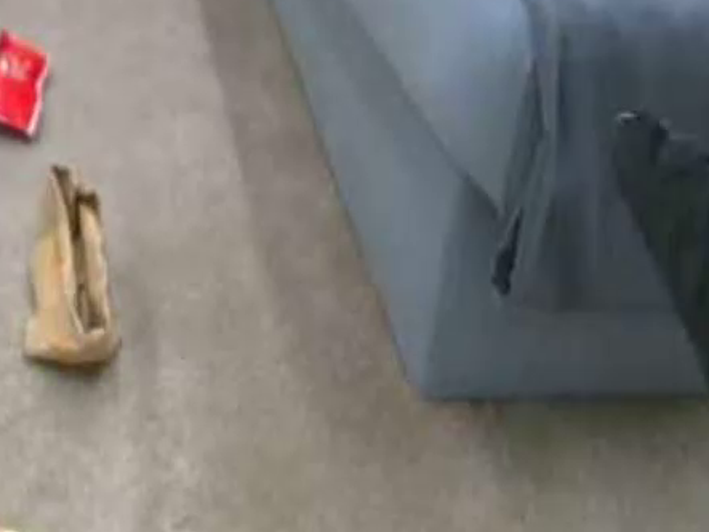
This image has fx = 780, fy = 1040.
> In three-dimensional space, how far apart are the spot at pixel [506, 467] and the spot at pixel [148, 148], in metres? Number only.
0.497
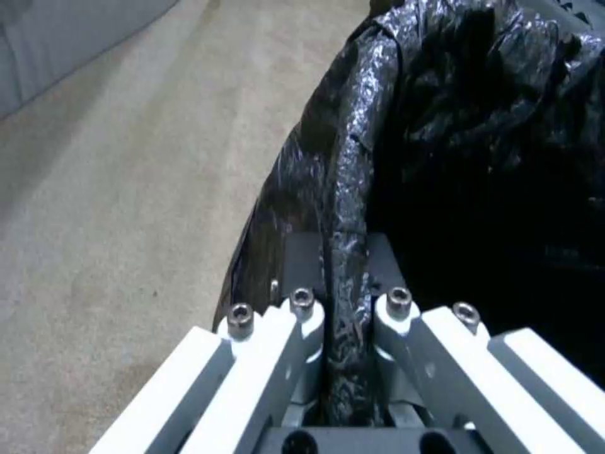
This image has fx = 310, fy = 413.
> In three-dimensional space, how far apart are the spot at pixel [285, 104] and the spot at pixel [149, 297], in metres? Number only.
0.548
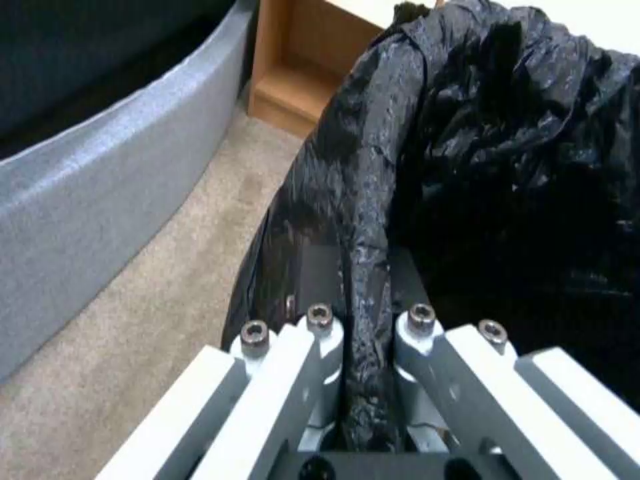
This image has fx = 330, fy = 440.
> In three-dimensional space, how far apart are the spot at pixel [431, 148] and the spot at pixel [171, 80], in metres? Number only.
0.494
